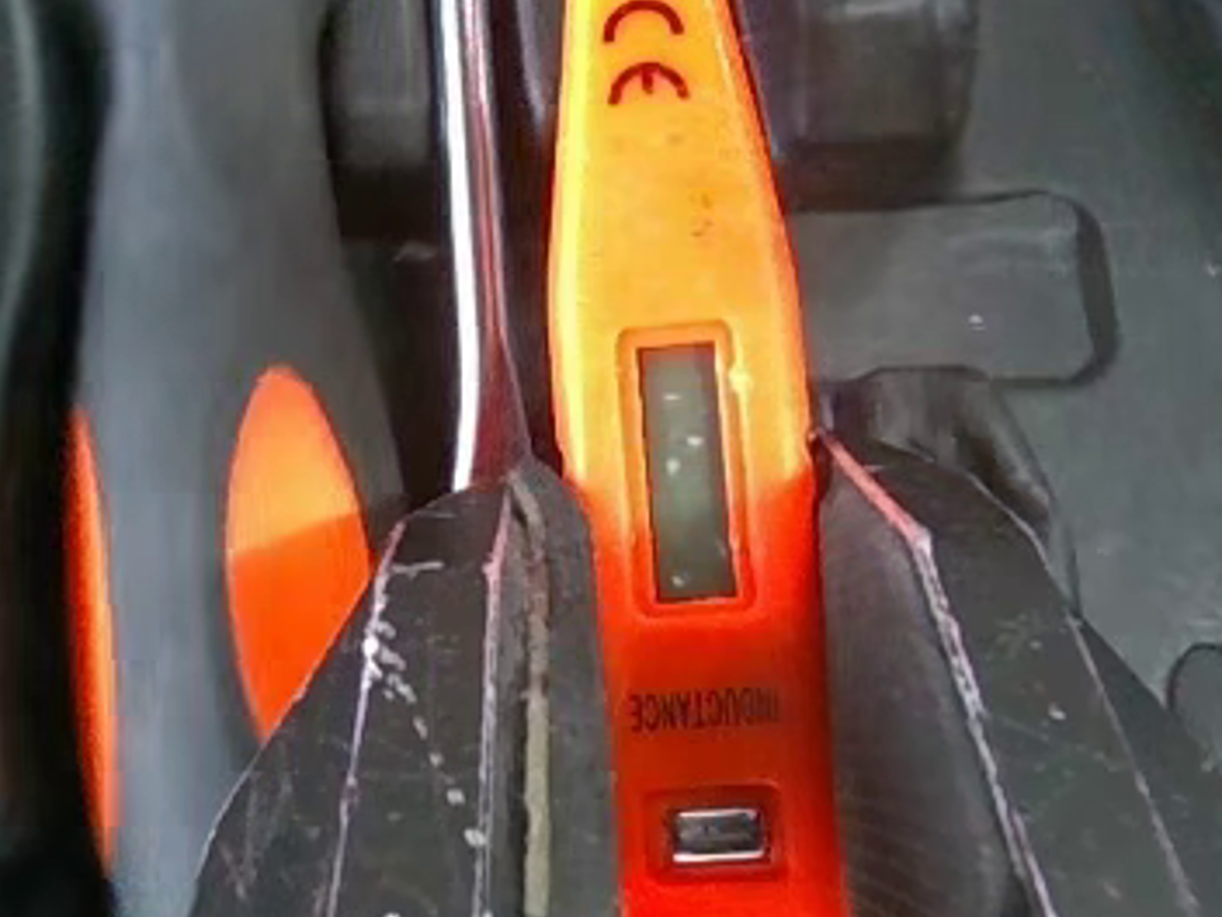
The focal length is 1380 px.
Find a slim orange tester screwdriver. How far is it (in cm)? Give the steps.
Pixel: (682, 442)
Endpoints: (558, 408), (804, 385)
Span in pixels = sqrt((804 - 558)^2 + (408 - 385)^2) = 247 px
Actual span: about 1.7 cm
Distance = focal length * actual span / span in pixels = 1380 * 1.7 / 247 = 9.5 cm
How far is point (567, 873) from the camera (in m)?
0.062
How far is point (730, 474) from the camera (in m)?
0.094
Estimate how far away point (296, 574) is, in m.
0.096
